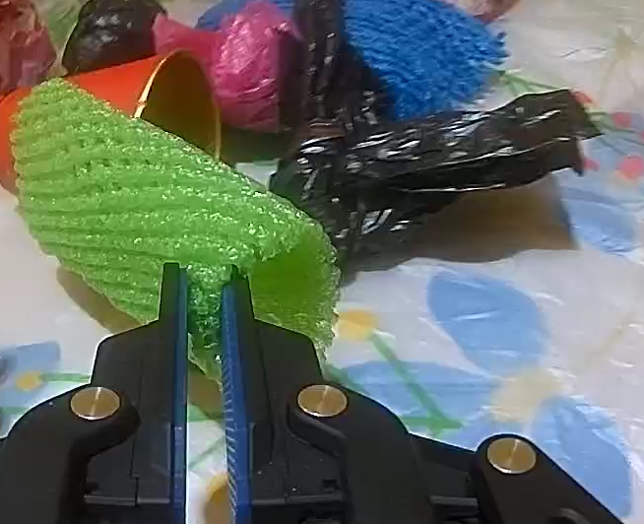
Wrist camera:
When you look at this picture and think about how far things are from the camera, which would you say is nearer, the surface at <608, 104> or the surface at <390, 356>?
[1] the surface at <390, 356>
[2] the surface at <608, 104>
1
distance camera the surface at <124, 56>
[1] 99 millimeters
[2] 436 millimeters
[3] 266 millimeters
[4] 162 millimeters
3
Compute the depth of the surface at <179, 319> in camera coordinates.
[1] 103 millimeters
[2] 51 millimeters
1
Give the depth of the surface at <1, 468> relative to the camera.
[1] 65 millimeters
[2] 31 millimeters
1
